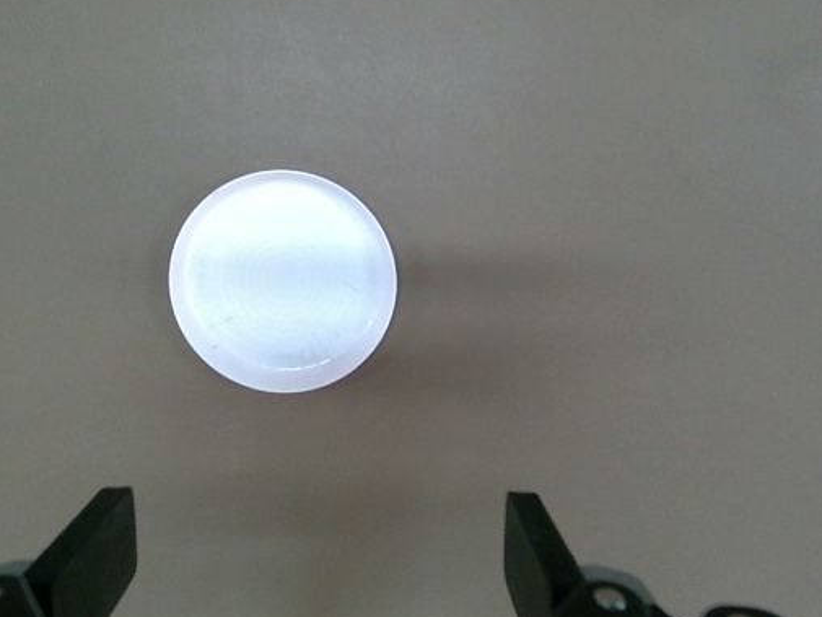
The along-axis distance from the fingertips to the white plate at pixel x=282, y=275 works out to 36.6 cm.
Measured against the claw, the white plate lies left.
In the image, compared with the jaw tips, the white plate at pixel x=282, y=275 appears higher.
